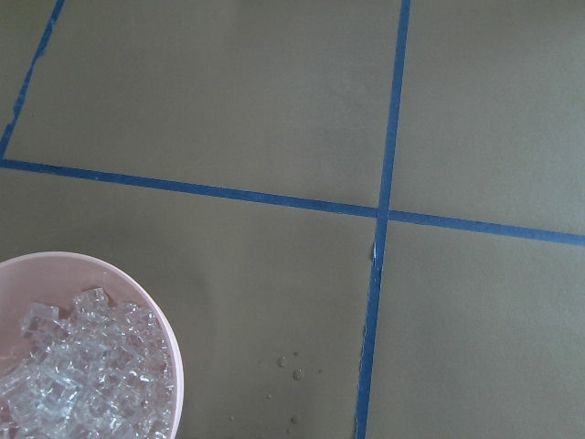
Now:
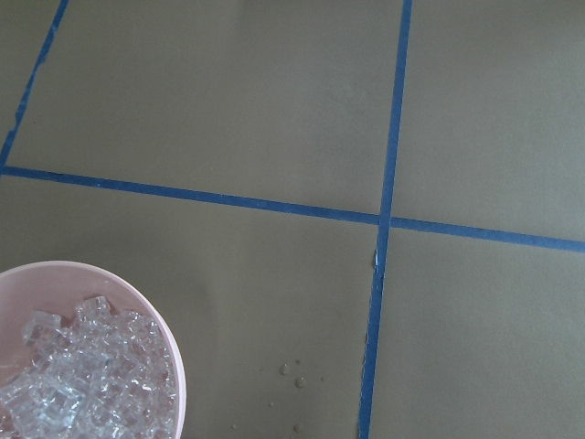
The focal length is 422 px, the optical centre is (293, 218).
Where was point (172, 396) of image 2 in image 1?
[170, 387]
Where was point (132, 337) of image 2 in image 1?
[130, 329]
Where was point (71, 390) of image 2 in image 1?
[69, 380]
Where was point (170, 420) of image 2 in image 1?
[168, 411]
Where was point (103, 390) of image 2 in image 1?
[101, 380]
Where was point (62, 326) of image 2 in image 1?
[60, 318]
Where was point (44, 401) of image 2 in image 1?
[41, 391]
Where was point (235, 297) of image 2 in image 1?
[233, 290]
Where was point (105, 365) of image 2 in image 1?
[103, 356]
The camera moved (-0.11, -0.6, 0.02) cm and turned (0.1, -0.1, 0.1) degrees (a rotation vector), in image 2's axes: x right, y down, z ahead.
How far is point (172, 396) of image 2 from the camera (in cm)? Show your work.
Match in image 1: (170, 387)
Lens distortion: small
With the camera's turn undone = (170, 387) rotated by (-0.1, 0.1, -0.1) degrees = (171, 388)
Disparity in y = 388 - 396 = -8 px, too small to triangulate
Depth ≈ 33.7 cm
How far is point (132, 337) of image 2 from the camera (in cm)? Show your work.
Match in image 1: (130, 329)
Lens distortion: small
With the camera's turn undone = (130, 329) rotated by (-0.1, 0.1, -0.1) degrees = (131, 330)
Disparity in y = 330 - 337 = -7 px, too small to triangulate
Depth ≈ 35.0 cm
